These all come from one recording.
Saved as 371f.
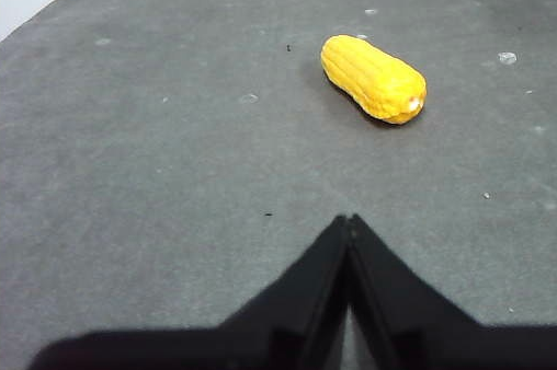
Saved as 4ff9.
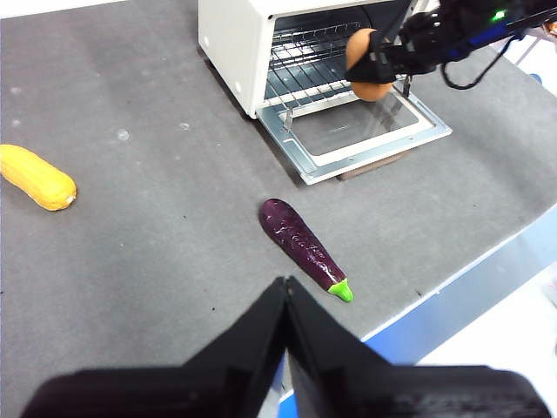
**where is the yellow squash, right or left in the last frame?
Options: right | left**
left

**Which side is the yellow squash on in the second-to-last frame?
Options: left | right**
right

